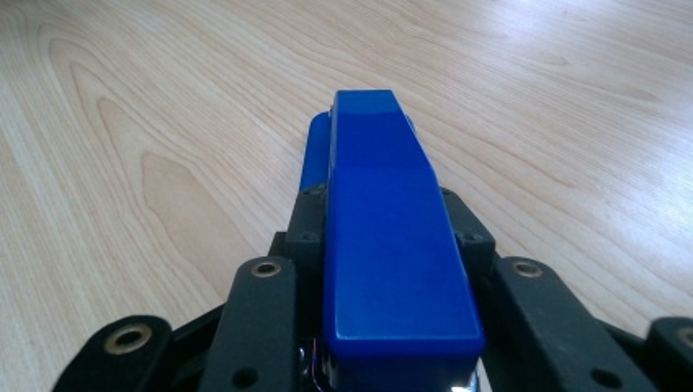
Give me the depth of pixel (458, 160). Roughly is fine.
Roughly 0.16 m from the viewpoint.

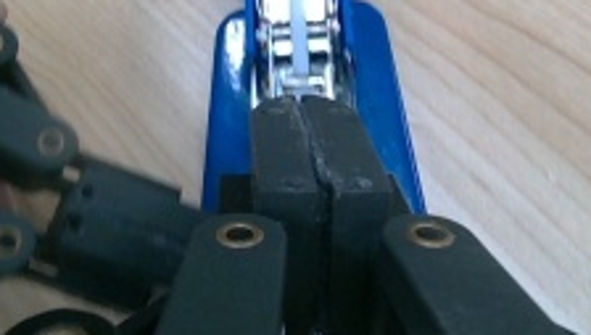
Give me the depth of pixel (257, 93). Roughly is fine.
Roughly 0.12 m from the viewpoint.

